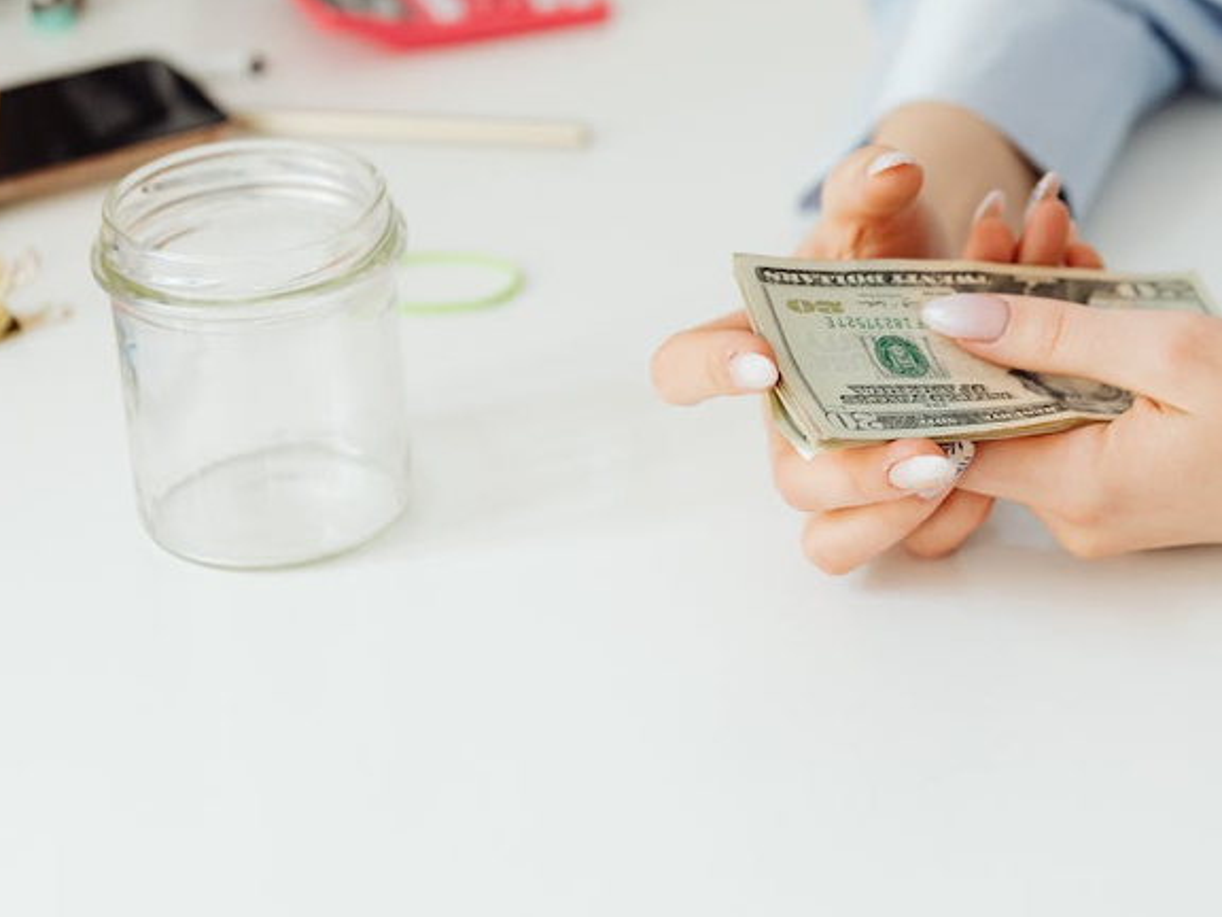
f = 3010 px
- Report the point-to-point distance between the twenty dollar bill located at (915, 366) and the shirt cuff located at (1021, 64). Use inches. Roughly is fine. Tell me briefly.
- Just about 9 in.
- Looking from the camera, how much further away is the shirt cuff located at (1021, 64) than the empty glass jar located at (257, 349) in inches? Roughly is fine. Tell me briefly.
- 6 in, approximately.
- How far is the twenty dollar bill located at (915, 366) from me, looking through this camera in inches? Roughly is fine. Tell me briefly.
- Somewhere near 36 in.
